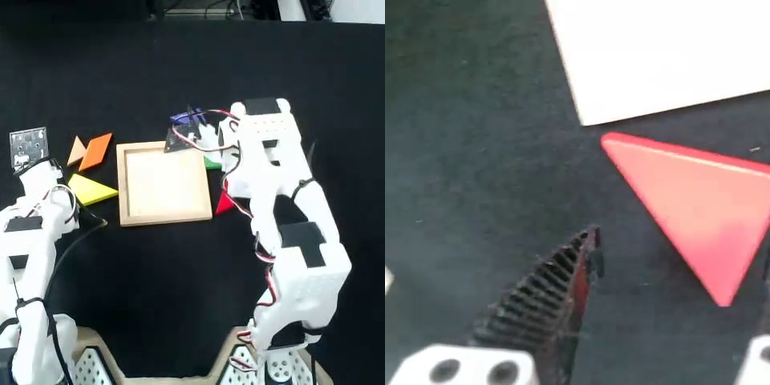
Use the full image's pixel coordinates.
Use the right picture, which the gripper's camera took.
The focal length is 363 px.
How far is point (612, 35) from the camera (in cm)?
12.0
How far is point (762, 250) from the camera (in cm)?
16.4
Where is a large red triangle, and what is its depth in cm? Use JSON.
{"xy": [709, 208], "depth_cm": 14.8}
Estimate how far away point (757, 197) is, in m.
0.142
